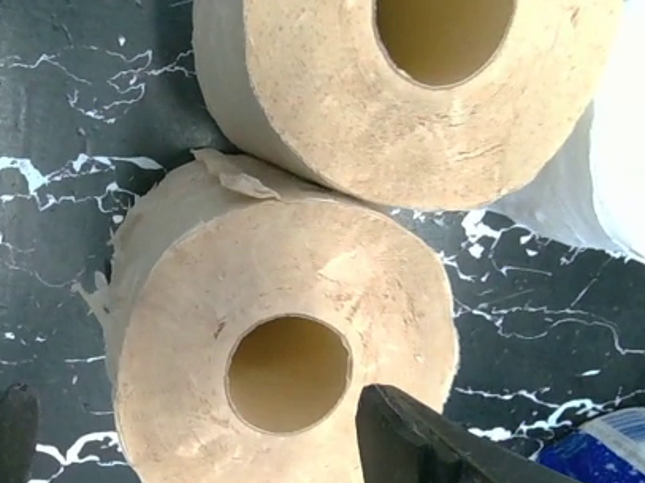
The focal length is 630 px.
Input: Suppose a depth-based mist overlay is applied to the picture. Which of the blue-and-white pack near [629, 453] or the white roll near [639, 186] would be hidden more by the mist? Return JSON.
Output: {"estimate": "the blue-and-white pack"}
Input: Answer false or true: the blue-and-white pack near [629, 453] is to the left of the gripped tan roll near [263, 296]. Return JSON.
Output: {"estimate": "false"}
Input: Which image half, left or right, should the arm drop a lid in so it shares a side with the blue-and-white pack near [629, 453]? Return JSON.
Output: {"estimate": "right"}
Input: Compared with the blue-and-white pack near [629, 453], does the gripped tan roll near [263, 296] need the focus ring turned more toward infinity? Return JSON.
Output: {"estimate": "no"}
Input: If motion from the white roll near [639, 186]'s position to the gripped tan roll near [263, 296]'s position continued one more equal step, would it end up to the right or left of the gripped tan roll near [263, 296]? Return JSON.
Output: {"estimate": "left"}
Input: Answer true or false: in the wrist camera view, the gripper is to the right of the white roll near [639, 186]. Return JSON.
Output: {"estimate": "false"}
